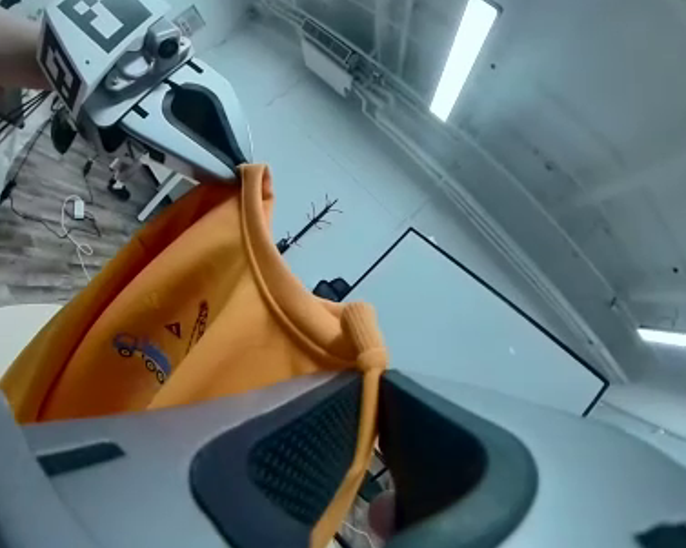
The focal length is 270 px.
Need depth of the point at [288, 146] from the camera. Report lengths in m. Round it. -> Approximately 3.50 m
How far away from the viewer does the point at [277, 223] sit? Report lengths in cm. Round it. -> Approximately 341 cm
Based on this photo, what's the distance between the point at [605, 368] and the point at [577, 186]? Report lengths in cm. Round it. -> Approximately 257 cm
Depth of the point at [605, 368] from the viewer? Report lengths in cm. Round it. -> Approximately 277 cm
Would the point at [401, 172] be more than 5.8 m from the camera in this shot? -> No
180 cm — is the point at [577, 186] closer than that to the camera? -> No
